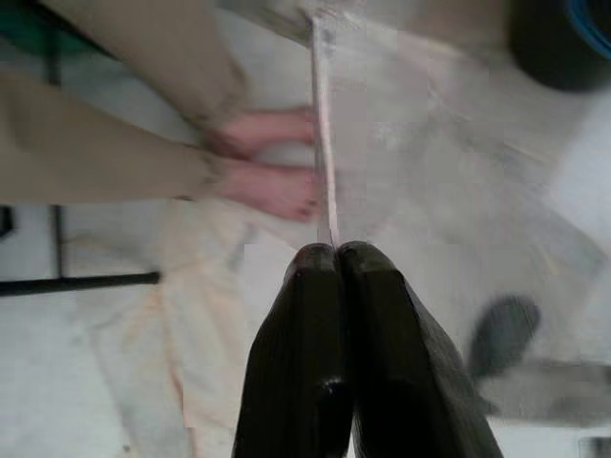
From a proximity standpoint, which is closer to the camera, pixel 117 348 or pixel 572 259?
pixel 572 259

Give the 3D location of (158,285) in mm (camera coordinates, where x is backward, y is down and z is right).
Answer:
(-736, 112, -290)

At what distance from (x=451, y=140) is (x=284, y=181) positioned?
0.971ft

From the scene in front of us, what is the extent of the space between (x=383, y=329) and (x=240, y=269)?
657 millimetres

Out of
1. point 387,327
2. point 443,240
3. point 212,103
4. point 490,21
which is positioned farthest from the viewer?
point 490,21

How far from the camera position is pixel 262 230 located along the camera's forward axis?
2.301 feet

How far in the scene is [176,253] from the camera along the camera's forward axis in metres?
0.736

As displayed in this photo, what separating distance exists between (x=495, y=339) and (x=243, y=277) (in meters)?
0.433

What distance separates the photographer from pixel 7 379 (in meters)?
0.796

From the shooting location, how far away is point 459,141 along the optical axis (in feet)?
2.167

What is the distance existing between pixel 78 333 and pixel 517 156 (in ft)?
2.914

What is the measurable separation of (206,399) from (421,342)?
71.4cm

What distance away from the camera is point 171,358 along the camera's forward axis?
70.9cm

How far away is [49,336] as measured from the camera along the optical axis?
0.786m

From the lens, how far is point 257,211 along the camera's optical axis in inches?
27.81

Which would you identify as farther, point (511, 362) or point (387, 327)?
point (511, 362)

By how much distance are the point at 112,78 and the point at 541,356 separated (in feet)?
3.325

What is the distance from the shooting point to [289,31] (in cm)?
74.8

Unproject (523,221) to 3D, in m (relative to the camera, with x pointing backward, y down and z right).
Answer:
(-0.626, -0.009, 0.350)

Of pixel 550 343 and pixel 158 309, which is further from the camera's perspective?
pixel 158 309

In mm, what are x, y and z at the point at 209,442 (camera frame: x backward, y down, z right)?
(-671, 378, -175)

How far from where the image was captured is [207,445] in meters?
0.671

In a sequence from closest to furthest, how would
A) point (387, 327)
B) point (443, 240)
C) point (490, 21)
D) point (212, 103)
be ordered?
1. point (387, 327)
2. point (212, 103)
3. point (443, 240)
4. point (490, 21)
